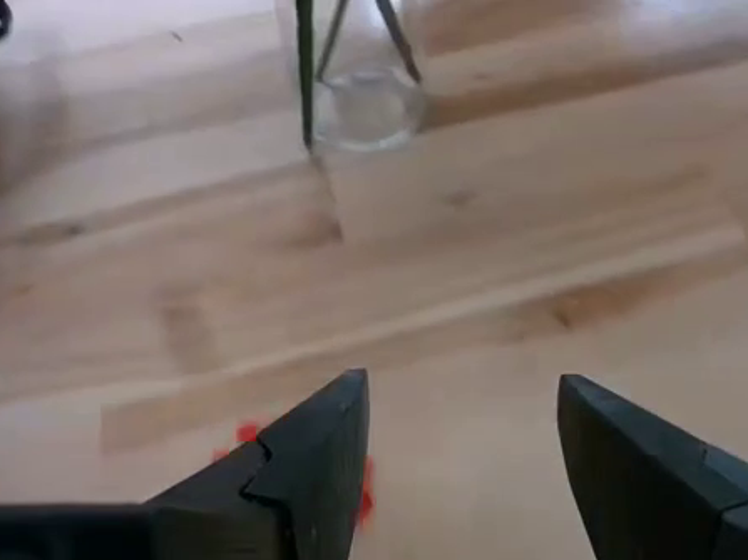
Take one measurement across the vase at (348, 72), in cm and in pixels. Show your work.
Actual span: about 5.8 cm
Opposite edges: (294, 77), (419, 67)
Apparent span = sqrt((419 - 294)^2 + (77 - 67)^2) = 125 px
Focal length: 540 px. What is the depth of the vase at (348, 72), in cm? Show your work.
Depth = focal length * actual span / apparent span = 540 * 5.8 / 125 = 25.1 cm
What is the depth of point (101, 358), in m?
0.198
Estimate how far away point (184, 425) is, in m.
0.187
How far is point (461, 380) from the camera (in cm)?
19.1
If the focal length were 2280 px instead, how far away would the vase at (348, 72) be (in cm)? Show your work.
Depth = focal length * actual span / apparent span = 2280 * 5.8 / 125 = 105.8 cm
